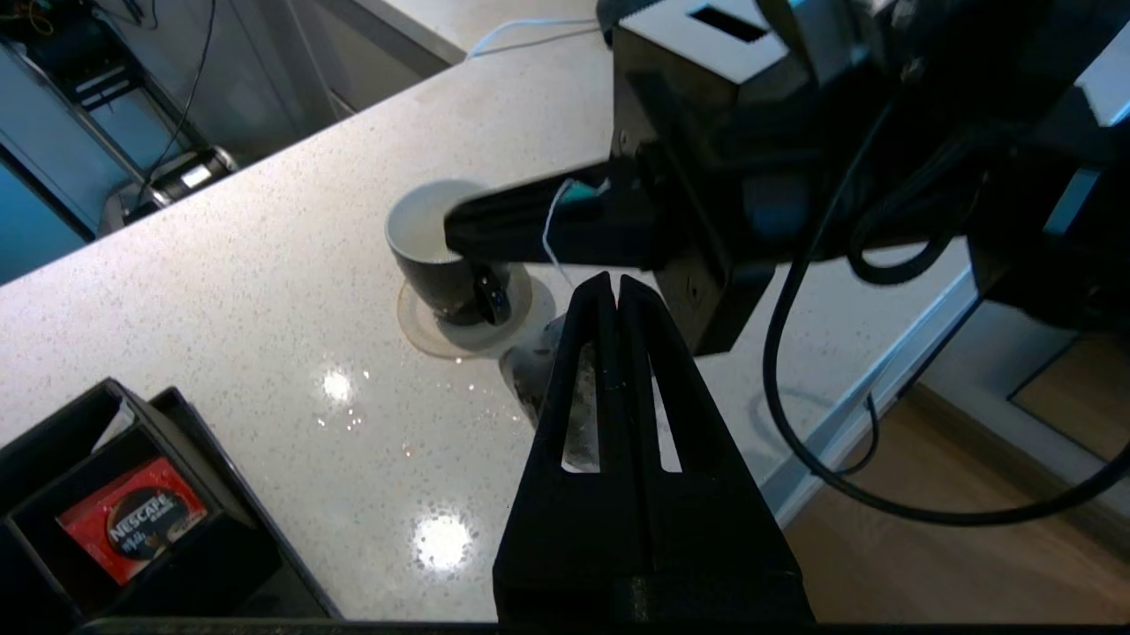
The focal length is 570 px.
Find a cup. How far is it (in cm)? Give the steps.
Position in the image: (456, 283)
Edges: (427, 185), (468, 324)
Size in the image = sqrt((468 - 427)**2 + (324 - 185)**2) = 145 px
Real size ~ 11.5 cm
Distance = focal length * real size / size in the image = 570 * 11.5 / 145 = 45.2 cm
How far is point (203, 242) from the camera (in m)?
0.559
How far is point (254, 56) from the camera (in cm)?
149.2
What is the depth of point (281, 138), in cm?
167.3
